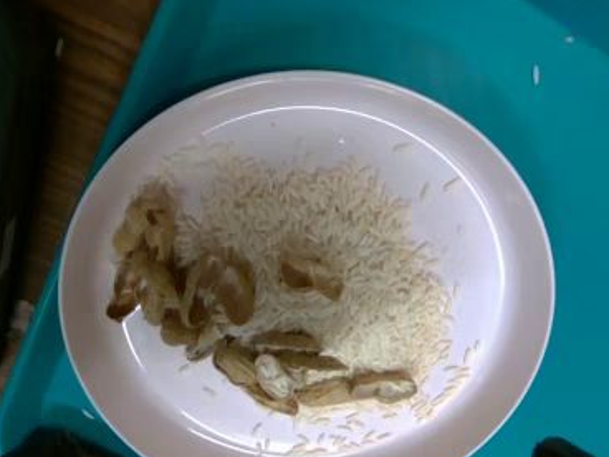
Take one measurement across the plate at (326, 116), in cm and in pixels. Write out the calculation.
True size: about 18.2 cm
Opposite edges: (58, 290), (553, 290)
Apparent size = 553 - 58 = 495 px
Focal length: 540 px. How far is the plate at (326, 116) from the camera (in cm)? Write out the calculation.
Depth = focal length * true size / apparent size = 540 * 18.2 / 495 = 19.9 cm
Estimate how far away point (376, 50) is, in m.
0.186
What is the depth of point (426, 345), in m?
0.223
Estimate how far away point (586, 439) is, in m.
0.253
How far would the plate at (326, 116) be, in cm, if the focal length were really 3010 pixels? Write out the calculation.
Depth = focal length * true size / apparent size = 3010 * 18.2 / 495 = 110.7 cm
